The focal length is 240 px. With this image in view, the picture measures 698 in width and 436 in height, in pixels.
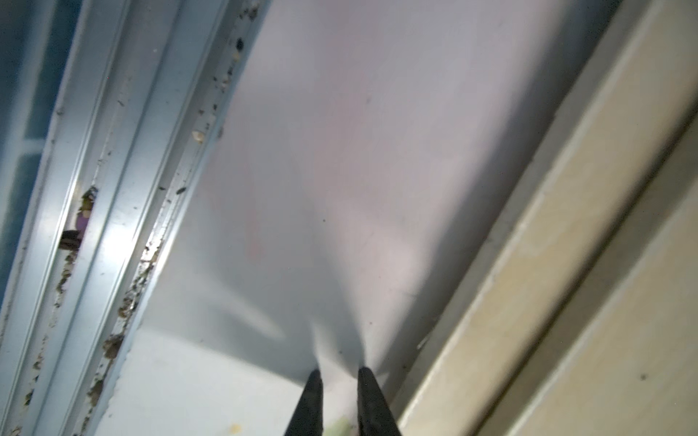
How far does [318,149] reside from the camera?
74 mm

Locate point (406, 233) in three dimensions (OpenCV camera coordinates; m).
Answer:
(0.023, 0.000, 0.084)

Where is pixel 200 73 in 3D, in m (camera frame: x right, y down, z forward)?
(-0.042, -0.045, 0.074)

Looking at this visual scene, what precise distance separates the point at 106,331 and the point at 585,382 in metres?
0.179

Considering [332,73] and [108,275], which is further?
[108,275]

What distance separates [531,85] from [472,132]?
0.019m

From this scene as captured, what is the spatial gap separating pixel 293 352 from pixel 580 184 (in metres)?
0.104

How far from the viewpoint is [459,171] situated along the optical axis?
7.8 cm

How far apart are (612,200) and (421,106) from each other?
0.060 meters

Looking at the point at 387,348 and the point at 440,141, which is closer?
the point at 440,141

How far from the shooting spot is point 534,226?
0.230 feet

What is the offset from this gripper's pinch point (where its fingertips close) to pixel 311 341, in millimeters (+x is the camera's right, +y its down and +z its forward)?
(-11, -12, -2)

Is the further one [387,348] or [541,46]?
[387,348]

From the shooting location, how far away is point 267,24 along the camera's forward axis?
6.3 centimetres

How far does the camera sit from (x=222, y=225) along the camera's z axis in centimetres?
7.8

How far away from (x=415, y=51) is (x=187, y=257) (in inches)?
3.53

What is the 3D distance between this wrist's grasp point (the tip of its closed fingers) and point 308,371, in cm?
1.3

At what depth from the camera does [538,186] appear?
6.8 centimetres

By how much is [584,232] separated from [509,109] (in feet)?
0.134

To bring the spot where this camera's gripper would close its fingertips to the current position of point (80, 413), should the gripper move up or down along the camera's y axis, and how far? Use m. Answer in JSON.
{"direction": "down", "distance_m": 0.019}

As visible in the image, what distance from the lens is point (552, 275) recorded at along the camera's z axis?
0.254ft

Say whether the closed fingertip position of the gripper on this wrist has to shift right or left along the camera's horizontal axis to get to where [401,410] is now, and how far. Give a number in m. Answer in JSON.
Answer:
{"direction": "right", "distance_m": 0.023}

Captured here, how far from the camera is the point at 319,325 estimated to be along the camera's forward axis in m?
0.092

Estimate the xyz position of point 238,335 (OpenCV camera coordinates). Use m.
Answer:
(-0.037, 0.035, 0.089)

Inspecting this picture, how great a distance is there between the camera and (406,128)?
0.074m
